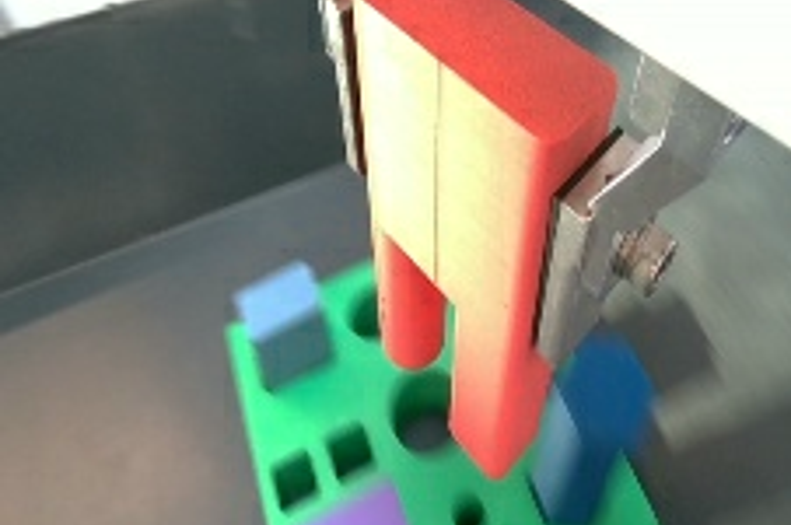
1. Moving the light blue block at <281, 316> toward the red-orange plastic two-legged block at <477, 110>: is that a move to the left or to the right in this view?
Right
2. Say whether the red-orange plastic two-legged block at <477, 110> appears up or down from the light blue block at <281, 316> in the image.
Up
3. Is the light blue block at <281, 316> less wide than 3 centimetres? Write 1 for yes and 0 for no.
0
4. Taking the red-orange plastic two-legged block at <477, 110> as the reference, is the light blue block at <281, 316> farther or closer from the camera's point of view?
Farther
